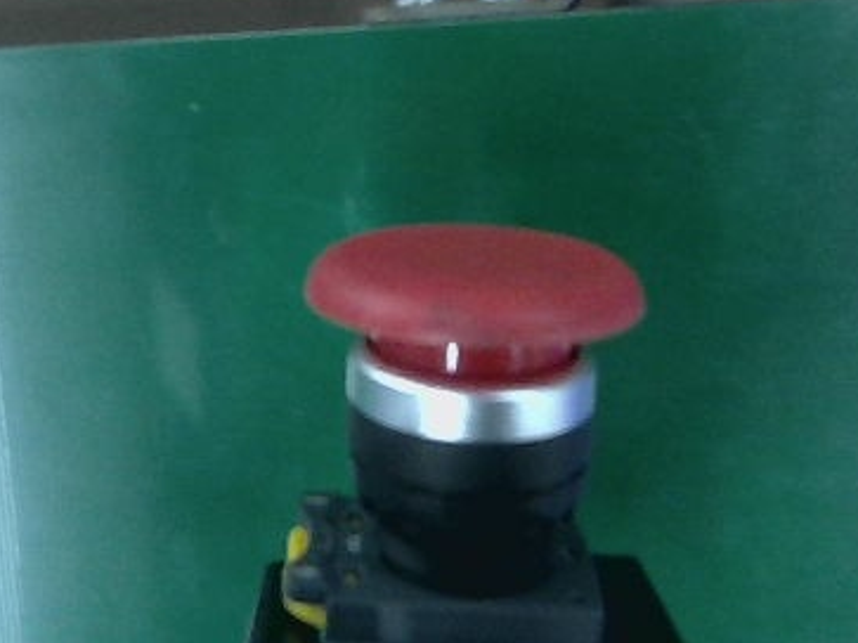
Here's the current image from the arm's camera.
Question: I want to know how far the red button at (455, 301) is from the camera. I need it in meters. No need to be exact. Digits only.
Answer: 0.14

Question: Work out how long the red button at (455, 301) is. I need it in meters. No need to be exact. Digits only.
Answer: 0.04

